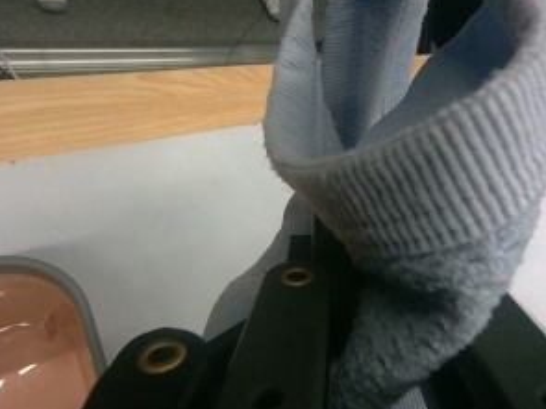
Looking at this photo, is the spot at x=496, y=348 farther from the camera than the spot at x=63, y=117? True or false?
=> false
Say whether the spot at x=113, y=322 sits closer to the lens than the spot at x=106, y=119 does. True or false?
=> true
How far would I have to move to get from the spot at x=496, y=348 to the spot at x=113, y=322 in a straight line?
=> 26.5 centimeters
